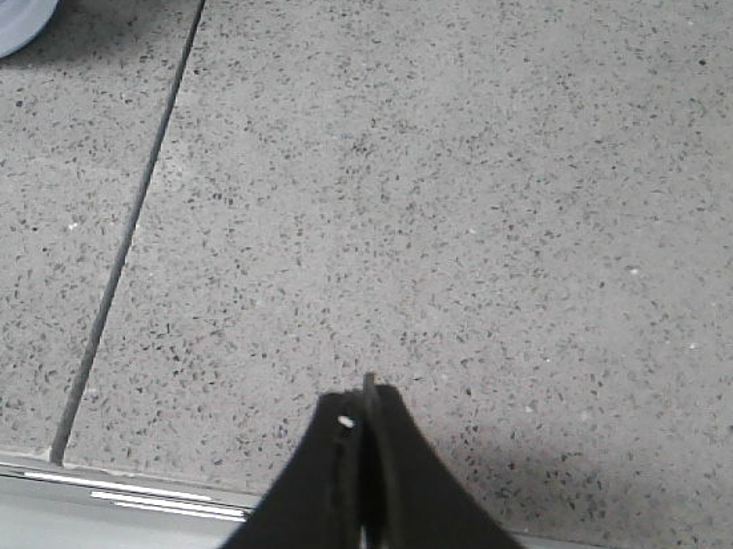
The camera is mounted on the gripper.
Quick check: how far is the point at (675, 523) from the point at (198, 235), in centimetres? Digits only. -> 20.1
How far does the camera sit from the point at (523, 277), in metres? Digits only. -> 0.263
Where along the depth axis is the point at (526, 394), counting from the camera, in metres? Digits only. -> 0.243
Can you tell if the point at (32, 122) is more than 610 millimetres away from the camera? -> No
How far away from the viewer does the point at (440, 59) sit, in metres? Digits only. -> 0.307
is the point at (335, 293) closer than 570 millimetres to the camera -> Yes
